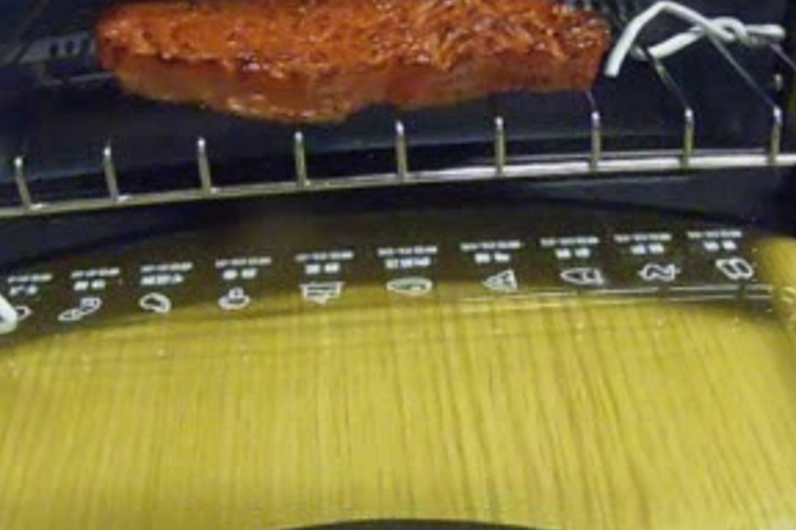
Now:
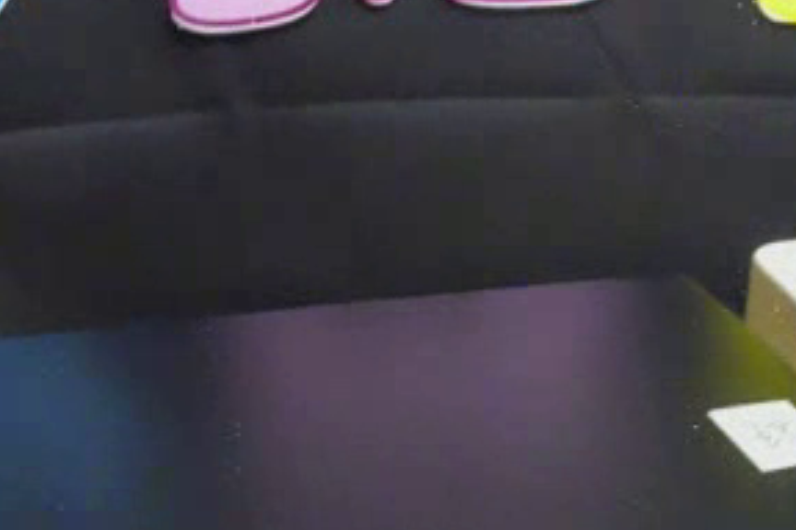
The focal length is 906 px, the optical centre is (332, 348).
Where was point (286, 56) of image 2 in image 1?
out of view
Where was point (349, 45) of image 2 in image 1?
out of view
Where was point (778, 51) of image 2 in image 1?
out of view
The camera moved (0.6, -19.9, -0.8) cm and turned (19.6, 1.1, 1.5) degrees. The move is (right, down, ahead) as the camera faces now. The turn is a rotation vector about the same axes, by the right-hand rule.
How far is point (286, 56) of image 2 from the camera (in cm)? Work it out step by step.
Match in image 1: out of view, so can't triangulate
Depth by eye: about 68.4 cm
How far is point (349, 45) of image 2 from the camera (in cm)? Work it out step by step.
Match in image 1: out of view, so can't triangulate
Depth by eye: about 68.9 cm
